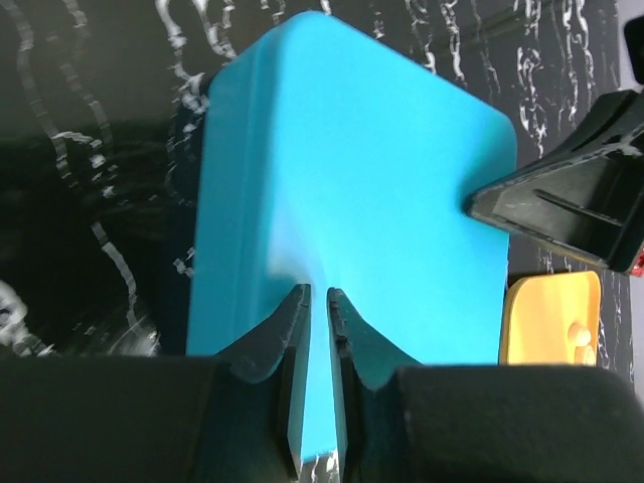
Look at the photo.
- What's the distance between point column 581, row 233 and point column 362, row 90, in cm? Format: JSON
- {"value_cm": 14.6}
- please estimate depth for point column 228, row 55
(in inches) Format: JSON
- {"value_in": 7.9}
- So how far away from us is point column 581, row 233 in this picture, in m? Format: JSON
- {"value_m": 0.212}
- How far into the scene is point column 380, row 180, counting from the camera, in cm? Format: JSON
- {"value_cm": 17.5}
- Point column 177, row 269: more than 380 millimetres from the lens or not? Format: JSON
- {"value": false}
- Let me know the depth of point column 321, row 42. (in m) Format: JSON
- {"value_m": 0.151}
